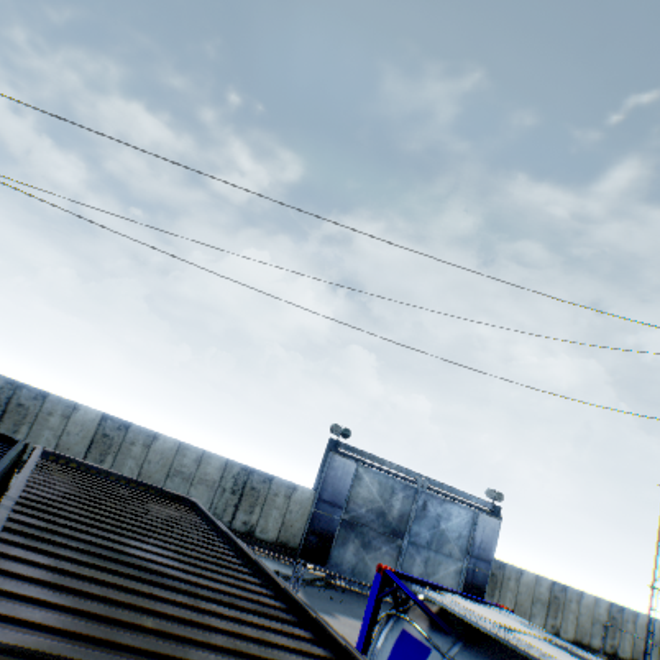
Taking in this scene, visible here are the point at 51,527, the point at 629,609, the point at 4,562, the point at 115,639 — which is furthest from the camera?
the point at 629,609

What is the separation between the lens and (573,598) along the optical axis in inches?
1332

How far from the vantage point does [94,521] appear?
498 centimetres

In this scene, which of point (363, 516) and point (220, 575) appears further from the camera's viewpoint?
point (363, 516)

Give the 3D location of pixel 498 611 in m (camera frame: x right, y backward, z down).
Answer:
(2.82, -9.58, 4.76)

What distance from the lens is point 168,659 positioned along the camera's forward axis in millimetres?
2718

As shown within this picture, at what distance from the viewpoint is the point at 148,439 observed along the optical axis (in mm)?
23547

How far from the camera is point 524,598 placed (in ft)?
106

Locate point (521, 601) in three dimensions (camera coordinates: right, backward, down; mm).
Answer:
(10717, -32062, 15335)

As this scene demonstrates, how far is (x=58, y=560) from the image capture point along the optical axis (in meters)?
3.43

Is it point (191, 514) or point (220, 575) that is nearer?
point (220, 575)

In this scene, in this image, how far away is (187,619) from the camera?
3.35m

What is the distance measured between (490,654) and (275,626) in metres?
4.81

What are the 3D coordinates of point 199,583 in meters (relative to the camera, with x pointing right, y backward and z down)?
(-1.05, -4.25, 1.99)

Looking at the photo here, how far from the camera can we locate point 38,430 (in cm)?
2160

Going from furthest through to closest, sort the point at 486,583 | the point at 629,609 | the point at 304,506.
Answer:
the point at 629,609 > the point at 486,583 > the point at 304,506

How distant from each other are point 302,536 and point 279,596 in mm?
22793

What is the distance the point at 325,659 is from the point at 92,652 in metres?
1.81

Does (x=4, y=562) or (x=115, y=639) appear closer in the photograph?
(x=115, y=639)

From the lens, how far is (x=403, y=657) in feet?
27.1

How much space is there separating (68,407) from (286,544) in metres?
12.0

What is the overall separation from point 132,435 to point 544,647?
1952cm

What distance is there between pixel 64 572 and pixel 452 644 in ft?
20.9
